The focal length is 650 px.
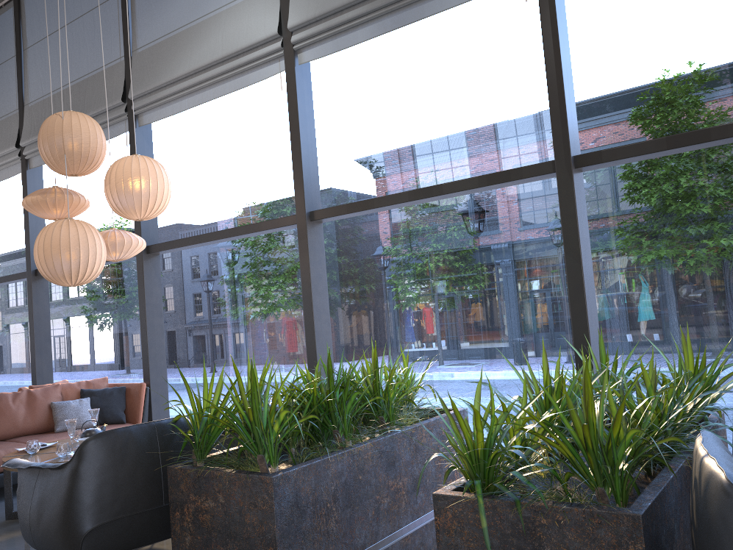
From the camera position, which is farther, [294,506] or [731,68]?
[731,68]

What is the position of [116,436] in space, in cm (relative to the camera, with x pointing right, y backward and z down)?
(-121, -314, 78)

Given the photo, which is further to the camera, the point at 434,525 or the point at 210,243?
the point at 210,243

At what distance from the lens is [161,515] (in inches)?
127

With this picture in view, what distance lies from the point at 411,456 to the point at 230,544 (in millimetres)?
1147

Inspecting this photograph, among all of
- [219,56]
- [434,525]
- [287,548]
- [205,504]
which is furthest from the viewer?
[219,56]

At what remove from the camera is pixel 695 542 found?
1.79 metres

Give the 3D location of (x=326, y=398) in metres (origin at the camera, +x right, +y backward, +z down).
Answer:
(-0.20, -3.35, 0.64)

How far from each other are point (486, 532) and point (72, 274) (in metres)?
3.45

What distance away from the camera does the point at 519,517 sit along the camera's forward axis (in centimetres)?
212

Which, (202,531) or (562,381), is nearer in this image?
(562,381)

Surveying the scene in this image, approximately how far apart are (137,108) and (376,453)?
4.46m

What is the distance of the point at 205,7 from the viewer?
18.9 ft

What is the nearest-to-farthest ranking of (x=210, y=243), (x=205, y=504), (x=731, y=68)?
(x=205, y=504) → (x=210, y=243) → (x=731, y=68)

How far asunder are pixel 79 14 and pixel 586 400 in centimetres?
688

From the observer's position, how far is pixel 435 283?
66.9 ft

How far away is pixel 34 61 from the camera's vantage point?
24.4 ft

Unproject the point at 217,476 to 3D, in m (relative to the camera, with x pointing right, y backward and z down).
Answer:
(-0.67, -2.94, 0.91)

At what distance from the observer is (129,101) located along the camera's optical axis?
635 centimetres

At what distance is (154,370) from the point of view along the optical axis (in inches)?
244

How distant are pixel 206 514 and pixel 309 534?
0.49 m

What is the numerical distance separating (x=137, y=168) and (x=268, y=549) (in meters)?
2.90

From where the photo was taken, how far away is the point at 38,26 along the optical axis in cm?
740
